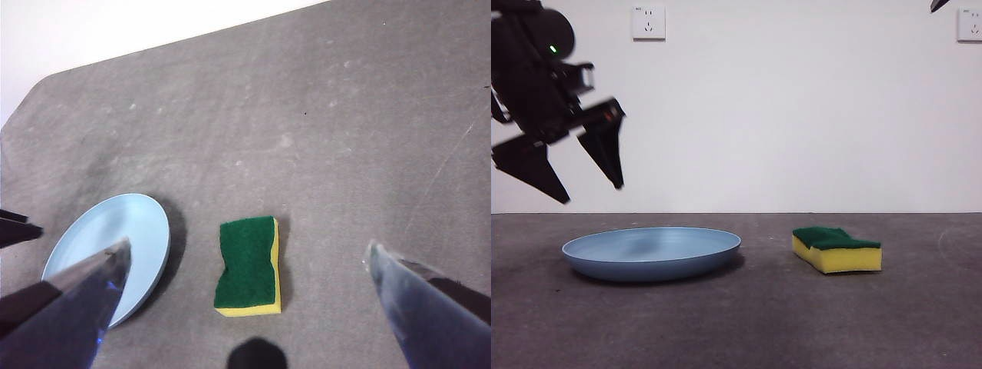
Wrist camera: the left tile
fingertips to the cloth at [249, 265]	24.1 centimetres
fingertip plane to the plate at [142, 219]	33.1 centimetres
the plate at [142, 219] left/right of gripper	Left
